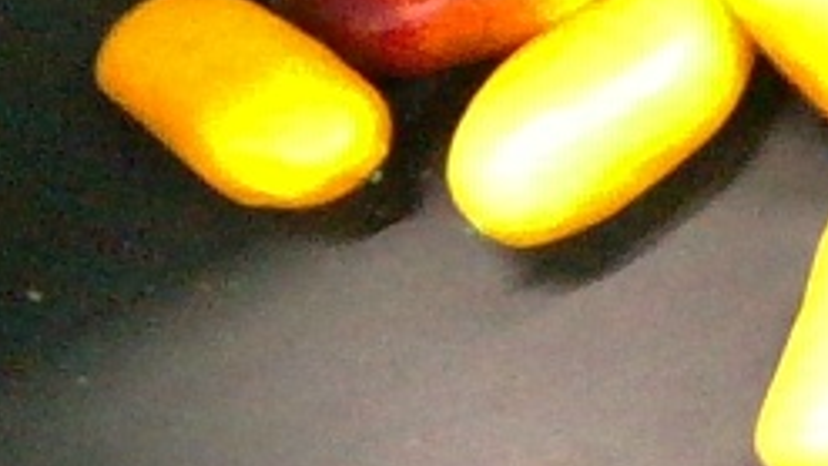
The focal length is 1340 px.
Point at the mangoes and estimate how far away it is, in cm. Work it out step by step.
Location: (598, 98)
Edge pixels: (452, 201), (738, 26)
Span in pixels = √((738 - 452)² + (201 - 26)²) = 335 px
Actual span ≈ 10.1 cm
Distance from the camera = focal length · actual span / span in pixels = 1340 · 10.1 / 335 = 40.4 cm
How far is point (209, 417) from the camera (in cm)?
43.7
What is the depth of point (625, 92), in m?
0.398
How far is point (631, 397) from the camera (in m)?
0.400
